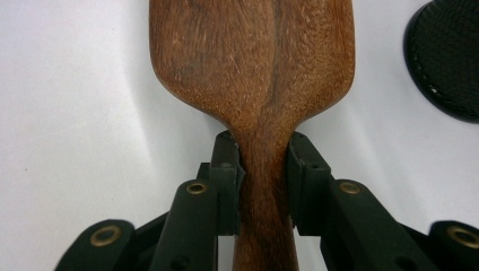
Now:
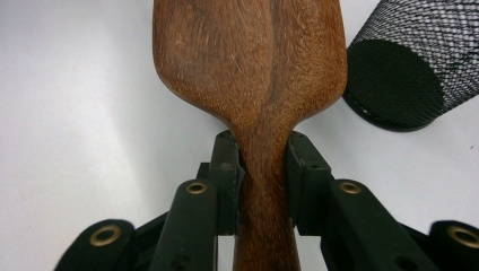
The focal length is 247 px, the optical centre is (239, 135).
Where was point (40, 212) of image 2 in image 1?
[38, 164]
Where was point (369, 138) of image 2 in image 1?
[431, 125]
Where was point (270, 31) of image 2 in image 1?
moved
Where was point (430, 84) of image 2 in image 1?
out of view
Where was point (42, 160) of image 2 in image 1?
[41, 104]
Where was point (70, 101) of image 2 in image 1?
[75, 34]
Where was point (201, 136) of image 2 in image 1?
hidden
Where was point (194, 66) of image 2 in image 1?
moved
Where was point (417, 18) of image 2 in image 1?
out of view
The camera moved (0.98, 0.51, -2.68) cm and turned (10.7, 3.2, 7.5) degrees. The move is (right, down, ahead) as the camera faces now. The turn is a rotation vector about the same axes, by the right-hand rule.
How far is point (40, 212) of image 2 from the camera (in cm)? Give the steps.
Match in image 1: (38, 164)
Lens distortion: small
With the camera's turn undone = (38, 164) rotated by (-10.7, -3.2, -7.5) degrees = (12, 245)
Disparity in y = 245 - 212 = 33 px
Pixels from centre = 245 - 135 = 110 px
Depth = (focal length * move down - pixels from centre * move ahead) / disparity = (247 * 0.51 - 110 * (-2.68)) / 33 = (125.97 - (-294.8)) / 33 = 420.77 / 33 = 12.8 cm
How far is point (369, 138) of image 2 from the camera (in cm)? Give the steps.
Match in image 1: (431, 125)
Lens distortion: small
With the camera's turn undone = (431, 125) rotated by (-10.7, -3.2, -7.5) degrees = (410, 147)
Disparity in x = 410 - 369 = 41 px
Pixels from centre = 410 - 239 = 171 px
Depth = (focal length * move right - pixels from centre * move ahead) / disparity = (247 * 0.98 - 171 * (-2.68)) / 41 = (242.06 - (-458.28)) / 41 = 700.34 / 41 = 17.1 cm
